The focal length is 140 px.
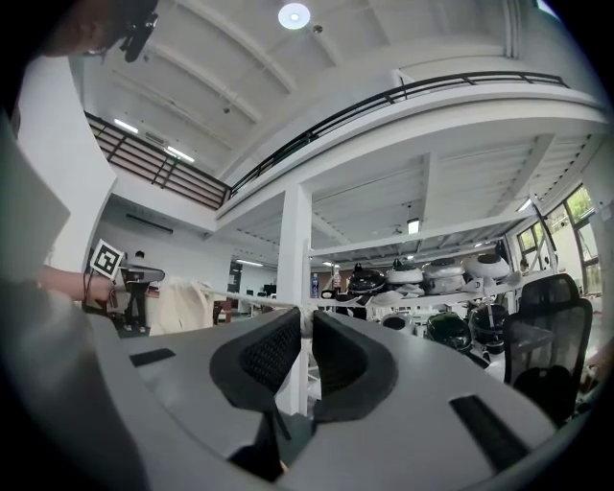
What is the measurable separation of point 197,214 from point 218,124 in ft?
11.591

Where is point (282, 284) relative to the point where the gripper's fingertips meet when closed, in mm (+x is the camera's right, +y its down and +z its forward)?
(-240, 361, 1193)

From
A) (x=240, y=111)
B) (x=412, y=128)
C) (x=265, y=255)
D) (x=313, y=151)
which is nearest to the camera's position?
(x=412, y=128)

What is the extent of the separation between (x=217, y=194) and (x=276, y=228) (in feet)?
5.829

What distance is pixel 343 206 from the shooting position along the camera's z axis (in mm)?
2442

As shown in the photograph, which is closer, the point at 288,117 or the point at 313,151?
the point at 313,151

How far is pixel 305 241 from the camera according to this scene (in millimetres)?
1437

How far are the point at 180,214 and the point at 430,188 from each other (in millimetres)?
4314

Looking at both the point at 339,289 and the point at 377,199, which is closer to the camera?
the point at 339,289

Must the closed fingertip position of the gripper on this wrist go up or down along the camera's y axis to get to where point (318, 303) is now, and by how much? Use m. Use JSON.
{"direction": "down", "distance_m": 0.483}

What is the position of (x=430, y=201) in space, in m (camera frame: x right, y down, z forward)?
(1.821, -0.568, 1.787)

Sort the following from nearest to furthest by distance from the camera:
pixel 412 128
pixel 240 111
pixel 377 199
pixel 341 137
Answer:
pixel 412 128 < pixel 341 137 < pixel 377 199 < pixel 240 111

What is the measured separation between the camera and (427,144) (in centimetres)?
93.7

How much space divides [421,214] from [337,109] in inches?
135.74

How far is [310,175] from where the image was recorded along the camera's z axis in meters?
1.496

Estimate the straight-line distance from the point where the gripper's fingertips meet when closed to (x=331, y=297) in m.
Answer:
1.161

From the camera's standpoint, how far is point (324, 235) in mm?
3631

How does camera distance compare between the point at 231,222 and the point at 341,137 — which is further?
the point at 231,222

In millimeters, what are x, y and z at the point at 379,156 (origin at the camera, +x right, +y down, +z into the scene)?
(651, -770, 1172)

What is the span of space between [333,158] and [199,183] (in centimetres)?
325.7

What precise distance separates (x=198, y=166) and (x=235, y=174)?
1.810m

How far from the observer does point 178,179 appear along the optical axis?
96.59 inches

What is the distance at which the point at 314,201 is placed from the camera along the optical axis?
2337mm

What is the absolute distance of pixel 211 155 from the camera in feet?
15.930

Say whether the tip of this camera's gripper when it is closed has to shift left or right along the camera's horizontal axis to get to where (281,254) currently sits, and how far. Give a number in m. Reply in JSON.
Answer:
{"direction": "left", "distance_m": 0.266}

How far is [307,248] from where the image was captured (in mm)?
1386

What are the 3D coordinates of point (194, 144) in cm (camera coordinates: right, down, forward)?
(-450.1, -373.4, 419.9)
